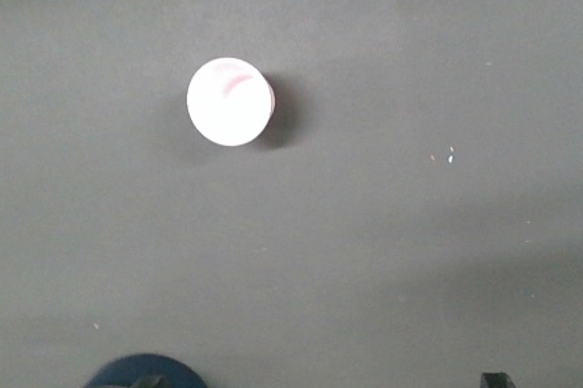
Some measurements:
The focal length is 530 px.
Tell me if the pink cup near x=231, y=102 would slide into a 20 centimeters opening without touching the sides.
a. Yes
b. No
a
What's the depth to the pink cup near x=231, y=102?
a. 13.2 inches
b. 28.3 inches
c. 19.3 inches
c
